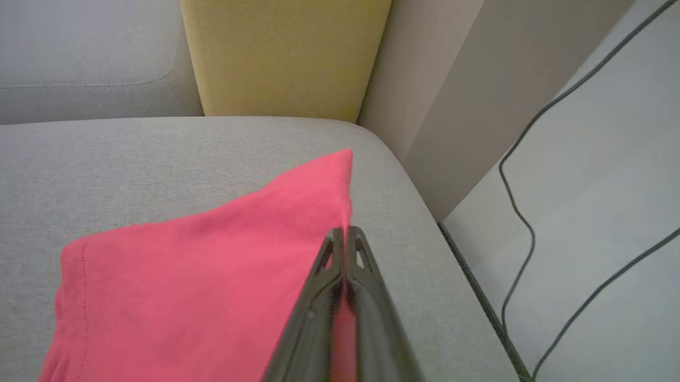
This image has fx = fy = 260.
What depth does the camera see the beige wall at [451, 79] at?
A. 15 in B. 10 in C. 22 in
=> A
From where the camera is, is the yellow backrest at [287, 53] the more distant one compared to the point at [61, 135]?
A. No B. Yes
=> B
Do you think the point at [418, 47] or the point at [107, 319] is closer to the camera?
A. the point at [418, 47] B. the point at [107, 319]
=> B
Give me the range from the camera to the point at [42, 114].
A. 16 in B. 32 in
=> A
